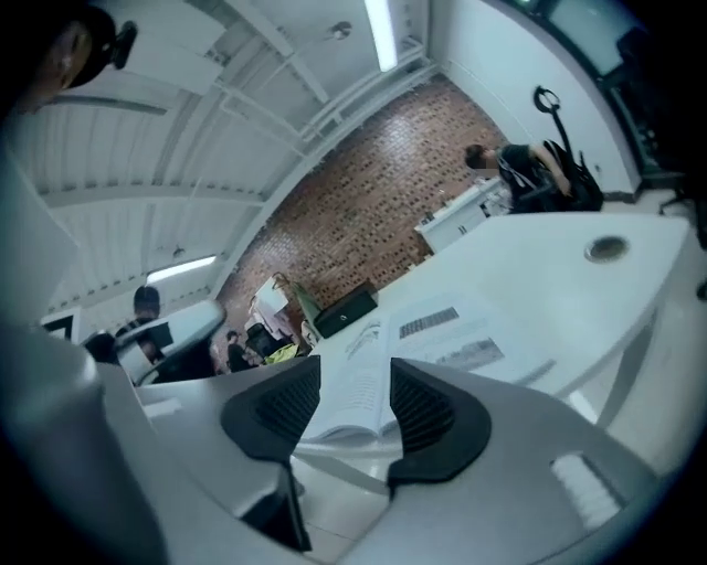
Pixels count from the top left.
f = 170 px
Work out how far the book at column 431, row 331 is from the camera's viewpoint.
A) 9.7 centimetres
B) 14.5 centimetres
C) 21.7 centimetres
C
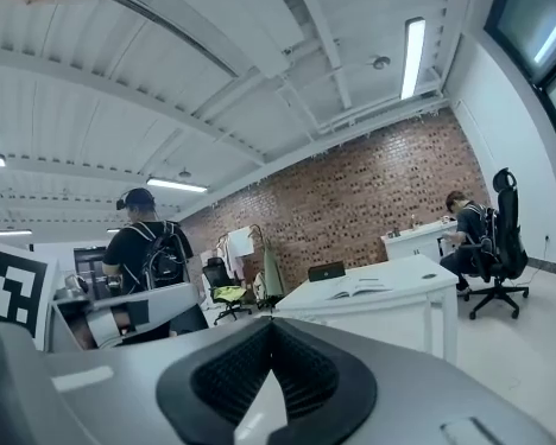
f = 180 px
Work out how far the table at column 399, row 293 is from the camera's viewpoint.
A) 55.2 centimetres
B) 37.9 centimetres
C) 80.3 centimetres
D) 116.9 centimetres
A
